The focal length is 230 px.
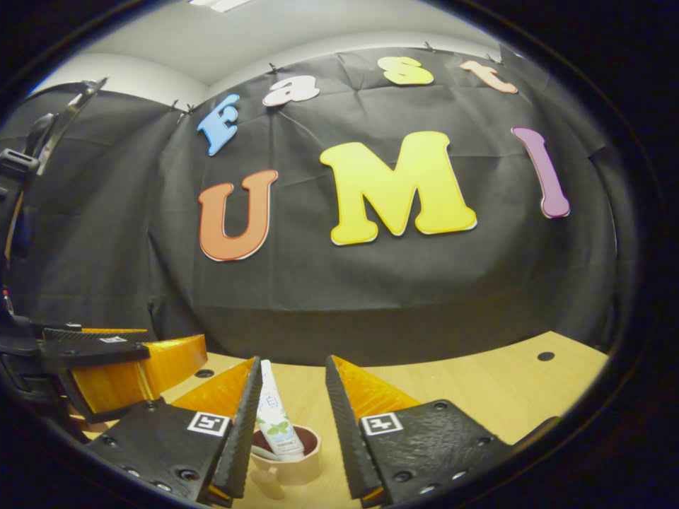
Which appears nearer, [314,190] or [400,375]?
[400,375]

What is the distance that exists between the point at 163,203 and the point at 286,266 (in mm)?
642

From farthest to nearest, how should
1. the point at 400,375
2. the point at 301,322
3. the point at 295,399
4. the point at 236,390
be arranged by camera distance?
the point at 301,322 > the point at 400,375 > the point at 295,399 > the point at 236,390

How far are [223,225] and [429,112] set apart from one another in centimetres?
78.2

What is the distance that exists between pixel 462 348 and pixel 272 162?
2.646 feet

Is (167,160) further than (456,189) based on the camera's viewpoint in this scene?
Yes

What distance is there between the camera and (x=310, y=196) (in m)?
0.597

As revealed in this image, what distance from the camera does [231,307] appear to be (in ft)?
1.859

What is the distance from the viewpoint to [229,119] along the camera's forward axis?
2.426ft

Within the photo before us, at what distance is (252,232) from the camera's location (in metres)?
0.608

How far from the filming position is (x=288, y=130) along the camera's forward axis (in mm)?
658

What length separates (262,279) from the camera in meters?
0.571

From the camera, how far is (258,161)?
0.665 meters

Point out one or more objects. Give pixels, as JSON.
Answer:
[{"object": "beige cup", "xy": [296, 464]}, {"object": "white toothpaste", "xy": [274, 420]}, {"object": "pale woodgrain desktop", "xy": [479, 396]}]

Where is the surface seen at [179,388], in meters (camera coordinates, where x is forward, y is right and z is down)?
(0.321, -0.337, 0.345)

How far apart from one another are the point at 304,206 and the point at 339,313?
0.327m

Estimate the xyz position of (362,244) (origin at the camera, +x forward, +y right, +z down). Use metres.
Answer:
(0.535, 0.055, -0.025)

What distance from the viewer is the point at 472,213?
1.521ft
